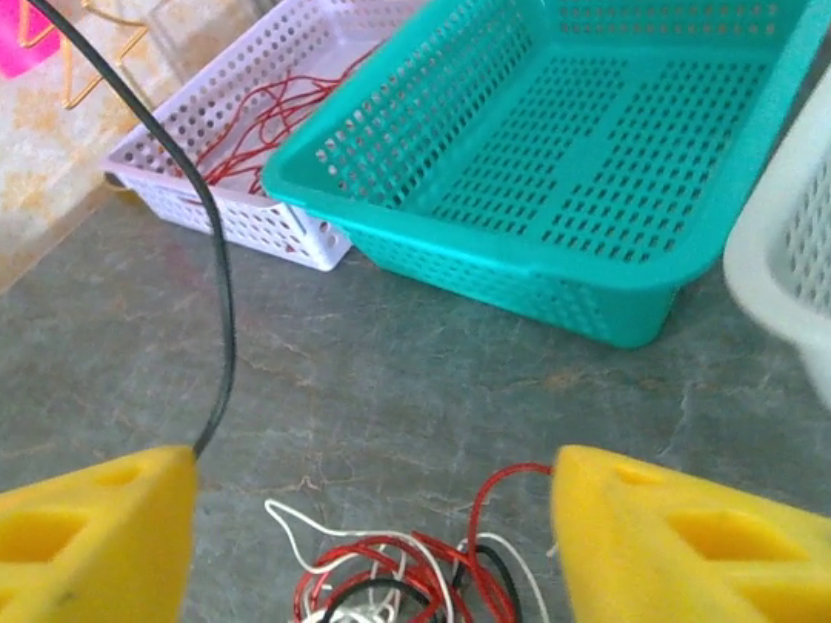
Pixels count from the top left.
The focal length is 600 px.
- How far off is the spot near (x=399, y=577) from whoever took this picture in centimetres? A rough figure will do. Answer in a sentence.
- It's about 28 cm away.
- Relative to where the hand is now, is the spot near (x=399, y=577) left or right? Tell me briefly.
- Right.
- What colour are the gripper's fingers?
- The gripper's fingers are yellow.
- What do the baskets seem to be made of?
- Plastic with holes in it
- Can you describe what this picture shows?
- A gripper's two fingers are over a dark grey surface with a tangle of red, white and black wires between them, and beyond it are a teal basket, a white one and a pale lilac one holding red wires.
